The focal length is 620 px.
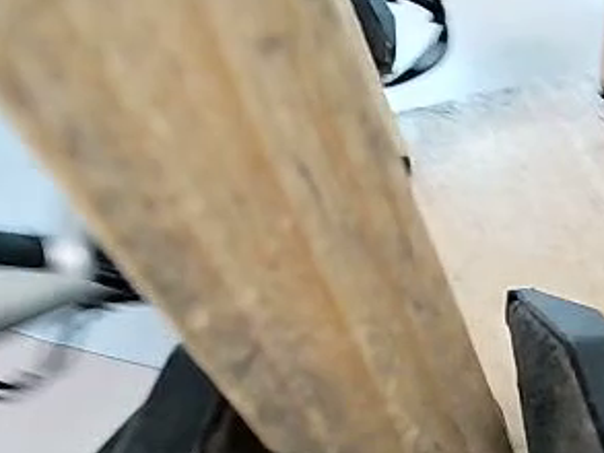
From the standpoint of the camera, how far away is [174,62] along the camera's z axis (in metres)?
0.054

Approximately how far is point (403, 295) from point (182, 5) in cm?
3.1

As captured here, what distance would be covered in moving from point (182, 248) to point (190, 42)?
1.7 centimetres

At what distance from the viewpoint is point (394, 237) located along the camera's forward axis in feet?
0.188

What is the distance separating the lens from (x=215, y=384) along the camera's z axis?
0.062 meters

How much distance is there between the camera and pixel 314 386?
0.061 meters

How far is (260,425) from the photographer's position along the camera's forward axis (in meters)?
0.063

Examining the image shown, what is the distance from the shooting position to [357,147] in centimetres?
5.6

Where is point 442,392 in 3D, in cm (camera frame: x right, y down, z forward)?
(1.5, 1.7, 6.3)

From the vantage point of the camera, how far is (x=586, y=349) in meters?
0.064

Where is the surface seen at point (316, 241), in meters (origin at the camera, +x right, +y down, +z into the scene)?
(0.001, 0.001, 0.057)

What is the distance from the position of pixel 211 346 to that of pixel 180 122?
20 mm

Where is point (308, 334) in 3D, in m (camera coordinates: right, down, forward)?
(0.001, 0.010, 0.059)

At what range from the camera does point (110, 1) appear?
0.052 meters

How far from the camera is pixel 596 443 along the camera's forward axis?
5.5 cm

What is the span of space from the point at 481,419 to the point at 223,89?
0.043 m
